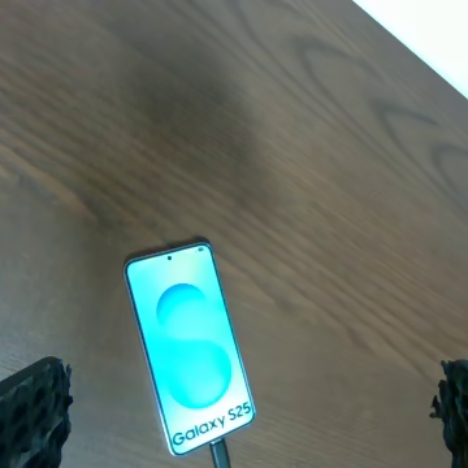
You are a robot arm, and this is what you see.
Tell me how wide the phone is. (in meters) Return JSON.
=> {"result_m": 0.067}
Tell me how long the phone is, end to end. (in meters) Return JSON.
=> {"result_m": 0.146}
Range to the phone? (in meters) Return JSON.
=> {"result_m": 0.316}
